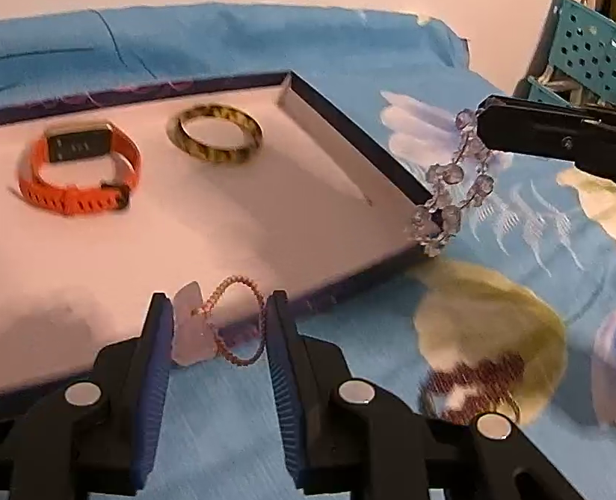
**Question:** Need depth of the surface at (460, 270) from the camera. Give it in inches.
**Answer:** 11.5in

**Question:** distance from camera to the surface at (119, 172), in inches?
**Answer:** 10.1in

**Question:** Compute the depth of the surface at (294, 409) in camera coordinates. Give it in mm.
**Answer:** 85mm

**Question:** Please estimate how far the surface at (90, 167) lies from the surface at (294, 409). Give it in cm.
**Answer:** 22.5cm

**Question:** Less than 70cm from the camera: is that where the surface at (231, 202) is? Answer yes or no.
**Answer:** yes

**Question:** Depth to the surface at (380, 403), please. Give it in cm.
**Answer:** 8.1cm

